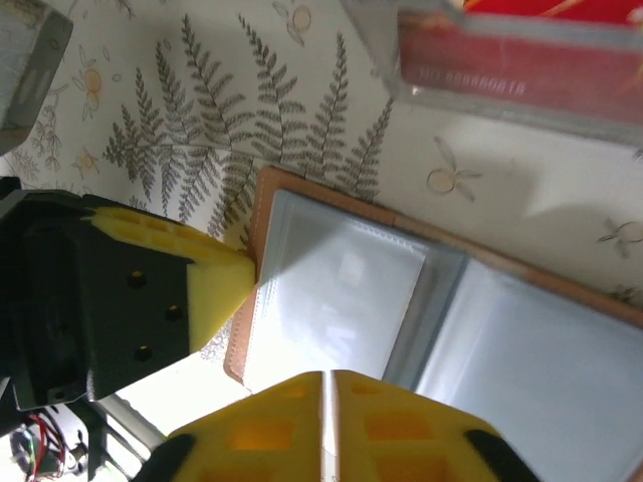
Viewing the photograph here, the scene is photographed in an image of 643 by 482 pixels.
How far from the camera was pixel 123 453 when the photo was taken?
28.1 centimetres

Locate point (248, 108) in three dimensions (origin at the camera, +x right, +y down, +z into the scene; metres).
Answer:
(-0.030, -0.052, 0.154)

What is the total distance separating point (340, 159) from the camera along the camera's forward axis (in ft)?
0.458

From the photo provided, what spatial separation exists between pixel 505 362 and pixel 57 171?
0.839ft

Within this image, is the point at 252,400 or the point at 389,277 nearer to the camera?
the point at 252,400

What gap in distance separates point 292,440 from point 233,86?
0.134 metres

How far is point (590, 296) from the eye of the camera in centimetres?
11.0

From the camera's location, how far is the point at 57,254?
0.376ft

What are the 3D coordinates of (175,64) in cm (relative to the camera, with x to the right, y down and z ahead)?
(-6.4, -7.5, 16.7)

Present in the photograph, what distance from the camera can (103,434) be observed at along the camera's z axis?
0.289 metres

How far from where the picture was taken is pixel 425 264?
0.401 feet

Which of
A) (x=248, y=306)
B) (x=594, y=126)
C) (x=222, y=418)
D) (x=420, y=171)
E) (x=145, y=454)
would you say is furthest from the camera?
(x=145, y=454)

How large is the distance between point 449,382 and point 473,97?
89 millimetres

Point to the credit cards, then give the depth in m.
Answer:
(502, 60), 0.099 m

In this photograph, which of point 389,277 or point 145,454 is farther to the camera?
point 145,454

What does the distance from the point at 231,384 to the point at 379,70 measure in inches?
6.36

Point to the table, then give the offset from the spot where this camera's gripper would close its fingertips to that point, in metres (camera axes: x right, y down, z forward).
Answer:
[201,121], offset (-0.054, -0.087, 0.074)

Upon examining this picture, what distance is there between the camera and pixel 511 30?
0.309ft

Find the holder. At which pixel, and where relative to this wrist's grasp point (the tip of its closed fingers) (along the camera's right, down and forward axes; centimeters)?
[522,351], offset (5.7, -0.3, 2.1)

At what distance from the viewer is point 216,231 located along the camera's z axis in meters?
0.179
